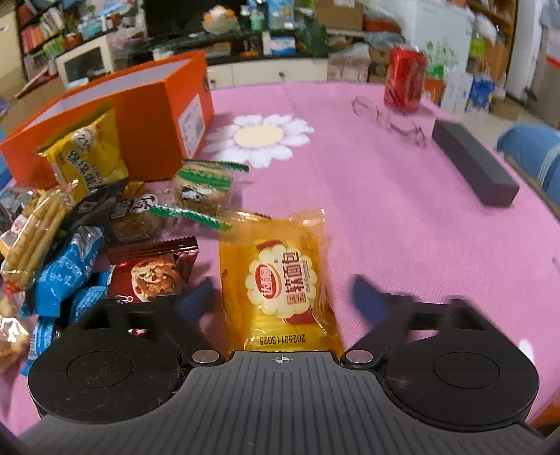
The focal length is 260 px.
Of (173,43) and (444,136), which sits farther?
(173,43)

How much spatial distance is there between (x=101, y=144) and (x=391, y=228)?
0.247 m

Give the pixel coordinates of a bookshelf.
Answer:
(38, 31)

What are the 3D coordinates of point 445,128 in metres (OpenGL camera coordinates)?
(0.203, 0.117, -0.274)

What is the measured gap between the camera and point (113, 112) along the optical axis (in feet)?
0.562

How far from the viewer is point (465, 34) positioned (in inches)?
44.32

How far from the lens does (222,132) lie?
1.032 feet

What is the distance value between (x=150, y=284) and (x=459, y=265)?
212mm

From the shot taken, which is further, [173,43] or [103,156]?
[173,43]

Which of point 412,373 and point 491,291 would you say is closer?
point 412,373

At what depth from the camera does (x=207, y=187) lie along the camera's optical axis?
0.193 m

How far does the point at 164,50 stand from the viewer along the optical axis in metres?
1.190

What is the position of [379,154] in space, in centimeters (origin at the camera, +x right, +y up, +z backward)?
(10.5, 7.4, -27.4)

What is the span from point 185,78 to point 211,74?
1.292 meters

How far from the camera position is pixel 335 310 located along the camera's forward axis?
0.148m

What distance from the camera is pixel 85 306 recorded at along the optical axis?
0.120m

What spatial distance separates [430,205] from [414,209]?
0.021 metres

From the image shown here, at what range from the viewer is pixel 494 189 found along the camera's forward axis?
7.72 inches
